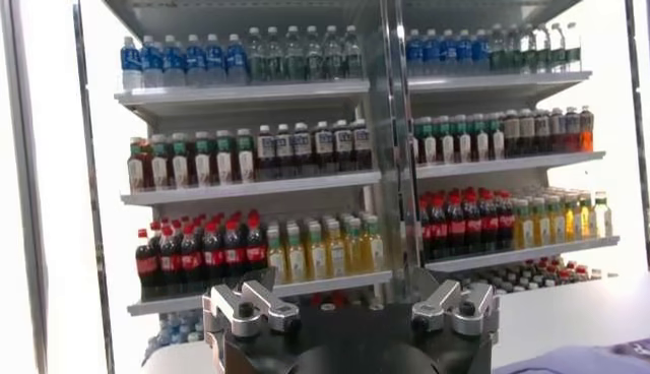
(1) Which of the spot at pixel (267, 24) and the spot at pixel (596, 346) is at the greater distance from the camera? Answer in a sentence.
Solution: Between the spot at pixel (267, 24) and the spot at pixel (596, 346), the one lying at greater depth is the spot at pixel (267, 24).
(2) The spot at pixel (126, 258) is how far from the spot at pixel (267, 24) in m? Answer in a sentence.
Solution: The spot at pixel (126, 258) lies at a distance from the spot at pixel (267, 24) of about 1.22 metres.
(3) Give me the range from the camera to the spot at pixel (146, 283). [m] Answer in a sentence.
Solution: From the lens, the spot at pixel (146, 283) is about 1.10 metres away.
(4) Seen from the camera, which is farther off, the spot at pixel (394, 131) or the spot at pixel (168, 314)? Answer in a sentence.
Solution: Ranking the spot at pixel (394, 131) and the spot at pixel (168, 314) by depth, the farther comes out as the spot at pixel (168, 314).
(5) Looking at this photo, would you say the spot at pixel (314, 67) is nearer to the camera than the spot at pixel (126, 258)?
Solution: yep
